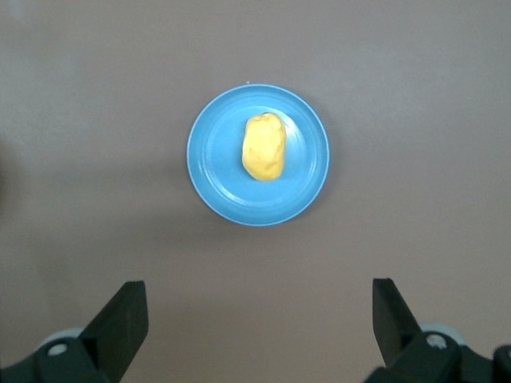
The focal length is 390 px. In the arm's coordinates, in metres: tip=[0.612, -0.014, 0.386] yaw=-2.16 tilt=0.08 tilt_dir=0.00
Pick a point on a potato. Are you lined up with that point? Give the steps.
Potato: pixel (264, 147)
Spot straight below the gripper: (287, 174)
Gap right in the picture ~ -0.028 m
Gap up in the picture ~ 0.042 m
Picture right, in the arm's axes = (cos(yaw), sin(yaw)) = (cos(-2.16), sin(-2.16)) = (-0.556, -0.831)
Picture up, in the arm's axes = (-sin(yaw), cos(yaw)) = (0.831, -0.556)
Move = gap right * picture right + gap up * picture up = -0.028 * (-0.556, -0.831) + 0.042 * (0.831, -0.556) = (0.050, 0.000) m
Target = tip + move = (0.612, -0.014) + (0.050, 0.000) = (0.662, -0.014) m
Distance to move = sqrt(0.050**2 + 0.000**2) = 0.050 m
Lined up (within 0.02 m)? 0.050 >= 0.02, so no
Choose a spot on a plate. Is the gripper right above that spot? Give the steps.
Plate: pixel (213, 175)
Spot straight below the gripper: (287, 174)
Gap right in the picture ~ -0.105 m
Gap up in the picture ~ 0.001 m
Picture right, in the arm's axes = (cos(yaw), sin(yaw)) = (cos(-2.16), sin(-2.16)) = (-0.556, -0.831)
Picture up, in the arm's axes = (-sin(yaw), cos(yaw)) = (0.831, -0.556)
Move = gap right * picture right + gap up * picture up = -0.105 * (-0.556, -0.831) + 0.001 * (0.831, -0.556) = (0.059, 0.087) m
Target = tip + move = (0.612, -0.014) + (0.059, 0.087) = (0.671, 0.073) m
Distance to move = sqrt(0.059**2 + 0.087**2) = 0.105 m
Lined up (within 0.02 m)? 0.105 >= 0.02, so no
